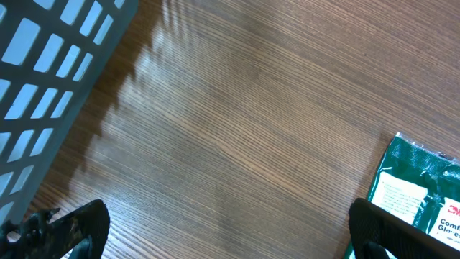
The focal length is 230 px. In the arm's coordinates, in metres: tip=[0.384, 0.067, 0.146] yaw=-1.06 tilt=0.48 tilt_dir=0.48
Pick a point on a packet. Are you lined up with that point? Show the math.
Packet: pixel (414, 191)
Spot straight below the gripper: (227, 164)
Offset right in the picture ~ 0.201 m
Offset up in the picture ~ -0.026 m
Picture right, in the arm's axes = (cos(yaw), sin(yaw)) = (cos(-1.06), sin(-1.06)) = (0.489, -0.872)
Picture up, in the arm's axes = (-sin(yaw), cos(yaw)) = (0.872, 0.489)
Move = offset right * picture right + offset up * picture up = 0.201 * (0.489, -0.872) + (-0.026) * (0.872, 0.489) = (0.076, -0.188) m
Goal = tip + move = (0.384, 0.067) + (0.076, -0.188) = (0.460, -0.121) m
Distance to move = sqrt(0.076**2 + (-0.188)**2) = 0.203 m
Lined up (within 0.02 m)? 0.203 >= 0.02, so no
